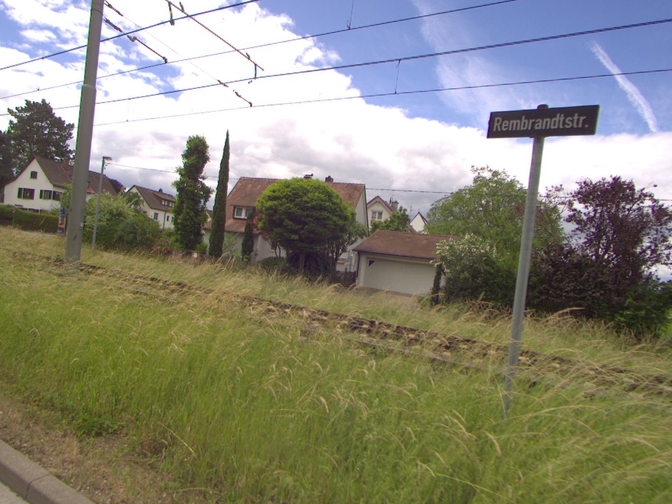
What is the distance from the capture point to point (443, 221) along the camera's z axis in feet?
120

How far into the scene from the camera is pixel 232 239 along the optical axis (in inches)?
1446

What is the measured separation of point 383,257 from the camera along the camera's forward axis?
30097mm

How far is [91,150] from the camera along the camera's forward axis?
8.88 m

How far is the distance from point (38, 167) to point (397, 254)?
57.2 meters

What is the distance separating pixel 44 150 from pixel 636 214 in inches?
3393

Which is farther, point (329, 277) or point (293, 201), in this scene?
point (329, 277)

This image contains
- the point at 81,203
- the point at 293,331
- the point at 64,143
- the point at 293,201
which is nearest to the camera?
the point at 293,331

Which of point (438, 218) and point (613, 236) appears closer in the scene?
point (613, 236)

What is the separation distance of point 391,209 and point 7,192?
55798 millimetres

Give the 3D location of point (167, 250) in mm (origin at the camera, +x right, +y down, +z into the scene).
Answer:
(-11647, -102, 29563)

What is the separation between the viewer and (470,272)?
20.7 m

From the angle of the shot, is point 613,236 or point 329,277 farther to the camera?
point 329,277

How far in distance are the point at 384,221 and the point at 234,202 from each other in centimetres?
1501

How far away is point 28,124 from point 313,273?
7711cm

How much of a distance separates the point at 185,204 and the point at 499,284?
2186 cm

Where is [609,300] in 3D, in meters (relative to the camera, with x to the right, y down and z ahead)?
(10.68, 1.84, 17.43)

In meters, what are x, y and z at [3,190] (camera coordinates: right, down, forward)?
(-49.41, -8.87, 62.91)

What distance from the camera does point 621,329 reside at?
16985 mm

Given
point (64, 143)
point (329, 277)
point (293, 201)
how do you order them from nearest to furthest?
1. point (293, 201)
2. point (329, 277)
3. point (64, 143)

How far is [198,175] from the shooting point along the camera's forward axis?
30664 millimetres

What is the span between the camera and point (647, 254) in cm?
1686

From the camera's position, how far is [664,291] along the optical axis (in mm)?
16288
